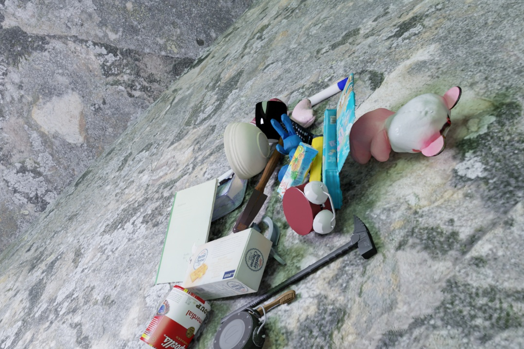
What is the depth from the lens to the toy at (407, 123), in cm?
81.6
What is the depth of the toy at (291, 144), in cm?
102.6
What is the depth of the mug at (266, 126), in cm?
120.4
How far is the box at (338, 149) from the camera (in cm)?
86.7
